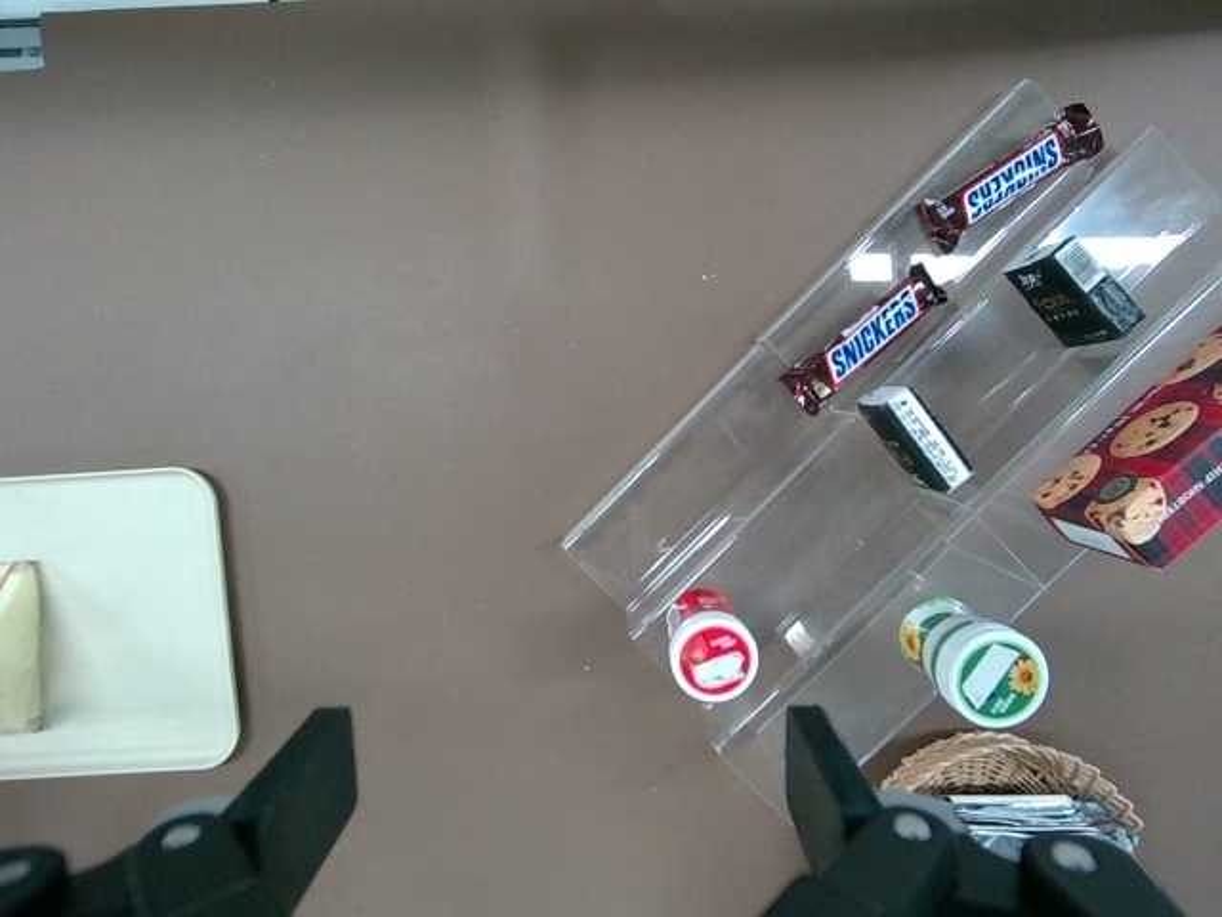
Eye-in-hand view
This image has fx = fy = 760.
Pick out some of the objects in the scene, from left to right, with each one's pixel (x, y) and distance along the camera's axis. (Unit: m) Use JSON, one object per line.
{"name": "red white round container", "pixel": [713, 654], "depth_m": 0.413}
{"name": "chocolate bar", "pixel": [823, 373], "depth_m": 0.526}
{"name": "chocolate bar", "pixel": [905, 425], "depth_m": 0.450}
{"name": "green white round container", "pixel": [991, 673], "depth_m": 0.379}
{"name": "small black box", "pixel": [1081, 302], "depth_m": 0.465}

